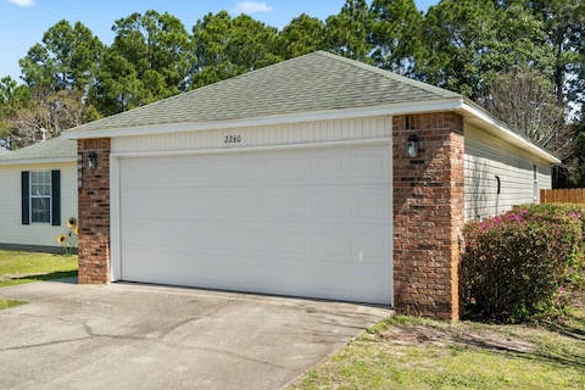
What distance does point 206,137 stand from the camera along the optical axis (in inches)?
336

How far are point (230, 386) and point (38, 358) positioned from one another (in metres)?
2.14

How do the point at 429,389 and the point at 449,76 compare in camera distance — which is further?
the point at 449,76

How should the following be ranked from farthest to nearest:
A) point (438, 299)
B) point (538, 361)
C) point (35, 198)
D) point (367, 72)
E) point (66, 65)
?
point (66, 65)
point (35, 198)
point (367, 72)
point (438, 299)
point (538, 361)

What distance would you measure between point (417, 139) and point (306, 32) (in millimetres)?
22170

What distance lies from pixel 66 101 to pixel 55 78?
17.8ft

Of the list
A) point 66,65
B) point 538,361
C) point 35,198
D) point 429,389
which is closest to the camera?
point 429,389

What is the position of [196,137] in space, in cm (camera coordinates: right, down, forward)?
(-159, -96, 862)

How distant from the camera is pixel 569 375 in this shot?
4956mm

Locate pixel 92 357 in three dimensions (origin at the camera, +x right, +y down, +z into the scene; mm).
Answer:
(-2011, 1632, 5139)

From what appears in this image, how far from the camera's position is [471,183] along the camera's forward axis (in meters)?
8.08

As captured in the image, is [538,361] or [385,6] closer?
[538,361]

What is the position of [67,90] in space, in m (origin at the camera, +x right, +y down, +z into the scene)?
(-15.46, -7.17, 35.08)

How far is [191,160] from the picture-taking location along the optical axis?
28.9 feet

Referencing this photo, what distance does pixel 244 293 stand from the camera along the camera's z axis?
27.3 ft

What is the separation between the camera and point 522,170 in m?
13.1

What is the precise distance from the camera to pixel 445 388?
4.47m

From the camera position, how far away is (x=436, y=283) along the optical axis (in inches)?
269

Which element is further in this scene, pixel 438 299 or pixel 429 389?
pixel 438 299

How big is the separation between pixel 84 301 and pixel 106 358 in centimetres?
297

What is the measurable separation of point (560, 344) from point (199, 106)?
21.0 ft

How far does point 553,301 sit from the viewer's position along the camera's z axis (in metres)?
7.15

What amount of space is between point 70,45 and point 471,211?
3728 centimetres
